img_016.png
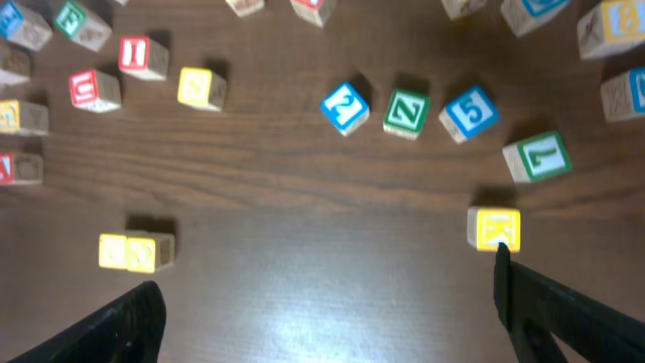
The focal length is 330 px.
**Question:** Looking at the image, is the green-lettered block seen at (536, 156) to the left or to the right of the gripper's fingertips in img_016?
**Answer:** right

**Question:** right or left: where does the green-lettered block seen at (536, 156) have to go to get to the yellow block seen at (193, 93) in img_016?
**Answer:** left

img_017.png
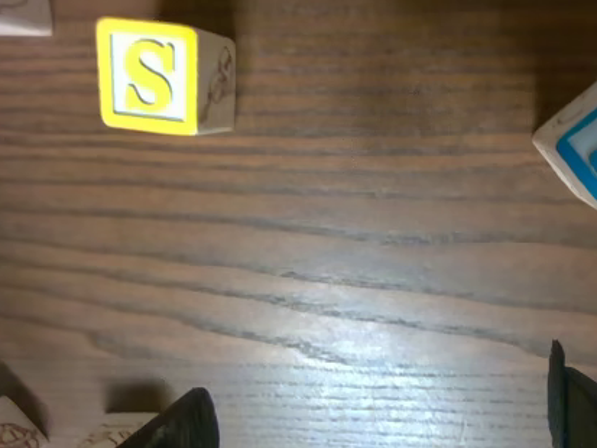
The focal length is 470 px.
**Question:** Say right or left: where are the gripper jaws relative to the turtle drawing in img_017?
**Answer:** right

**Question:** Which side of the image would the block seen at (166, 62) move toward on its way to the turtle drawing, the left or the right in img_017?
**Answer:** left

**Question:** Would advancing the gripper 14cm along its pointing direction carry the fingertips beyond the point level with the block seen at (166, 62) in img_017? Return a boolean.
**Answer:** true

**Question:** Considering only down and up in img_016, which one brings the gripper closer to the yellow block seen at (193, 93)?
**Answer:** up

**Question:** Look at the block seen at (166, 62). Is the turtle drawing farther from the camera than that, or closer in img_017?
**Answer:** farther

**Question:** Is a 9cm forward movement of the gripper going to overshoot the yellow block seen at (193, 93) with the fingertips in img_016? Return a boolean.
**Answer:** false

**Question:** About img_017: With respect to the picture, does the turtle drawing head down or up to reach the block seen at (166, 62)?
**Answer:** up

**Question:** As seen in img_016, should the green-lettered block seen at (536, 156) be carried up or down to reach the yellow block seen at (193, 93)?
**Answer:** up

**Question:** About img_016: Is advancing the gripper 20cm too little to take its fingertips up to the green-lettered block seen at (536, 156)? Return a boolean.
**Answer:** false

